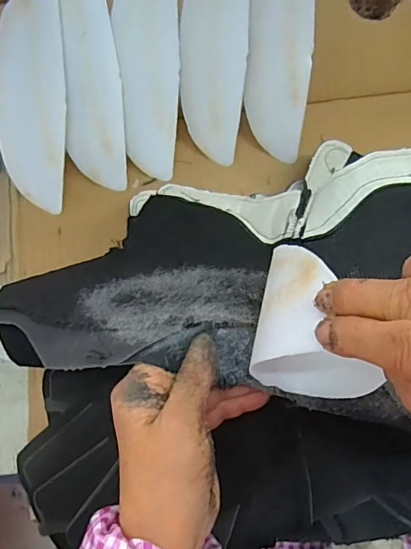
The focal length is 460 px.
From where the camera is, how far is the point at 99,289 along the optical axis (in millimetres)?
314

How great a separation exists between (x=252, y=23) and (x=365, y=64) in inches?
6.83

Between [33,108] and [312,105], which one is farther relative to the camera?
[312,105]

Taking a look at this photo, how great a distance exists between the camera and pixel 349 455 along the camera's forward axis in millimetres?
304

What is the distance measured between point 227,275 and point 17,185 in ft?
0.956

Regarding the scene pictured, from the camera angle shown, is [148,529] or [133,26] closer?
[148,529]

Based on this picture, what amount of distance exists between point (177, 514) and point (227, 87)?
1.365 feet

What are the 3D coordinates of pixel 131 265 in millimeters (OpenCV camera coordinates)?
(-52, -7, 328)

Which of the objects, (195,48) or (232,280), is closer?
(232,280)

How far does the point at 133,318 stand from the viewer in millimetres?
290

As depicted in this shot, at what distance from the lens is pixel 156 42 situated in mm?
471

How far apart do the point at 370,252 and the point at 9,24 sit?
40.4cm

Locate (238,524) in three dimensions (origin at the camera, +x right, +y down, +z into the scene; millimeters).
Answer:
(23, 176, 326)

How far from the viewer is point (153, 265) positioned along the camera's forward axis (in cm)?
32.4

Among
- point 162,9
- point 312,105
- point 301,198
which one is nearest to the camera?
point 301,198

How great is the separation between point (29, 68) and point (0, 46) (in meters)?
0.034

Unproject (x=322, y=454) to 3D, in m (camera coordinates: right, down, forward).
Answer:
(0.078, 0.120, 0.306)

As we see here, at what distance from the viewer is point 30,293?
318 millimetres

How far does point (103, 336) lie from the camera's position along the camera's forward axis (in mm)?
284

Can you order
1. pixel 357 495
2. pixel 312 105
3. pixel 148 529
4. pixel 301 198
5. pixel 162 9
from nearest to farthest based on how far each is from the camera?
1. pixel 148 529
2. pixel 357 495
3. pixel 301 198
4. pixel 162 9
5. pixel 312 105

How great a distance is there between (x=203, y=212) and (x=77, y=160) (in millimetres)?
179

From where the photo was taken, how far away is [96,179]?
19.44 inches

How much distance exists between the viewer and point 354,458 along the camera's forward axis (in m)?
0.303
